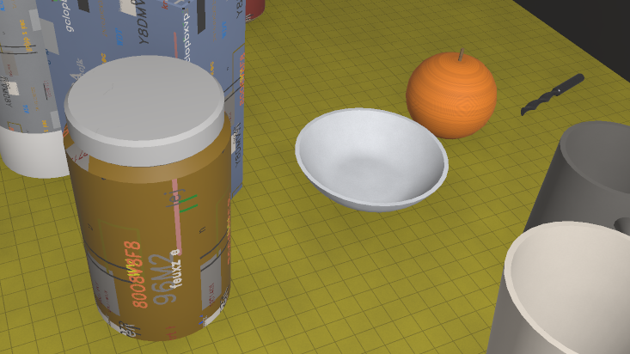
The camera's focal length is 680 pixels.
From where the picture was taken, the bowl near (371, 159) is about 20.3 inches away.
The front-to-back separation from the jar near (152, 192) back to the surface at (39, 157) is 6.3 inches.
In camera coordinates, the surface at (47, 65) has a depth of 16.6 inches.
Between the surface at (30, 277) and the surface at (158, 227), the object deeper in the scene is the surface at (30, 277).
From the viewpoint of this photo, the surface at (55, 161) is 18.4 inches away.
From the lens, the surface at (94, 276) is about 14.3 inches away.
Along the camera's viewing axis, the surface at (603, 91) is 24.5 inches out.
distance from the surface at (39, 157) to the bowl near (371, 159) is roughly 9.4 inches
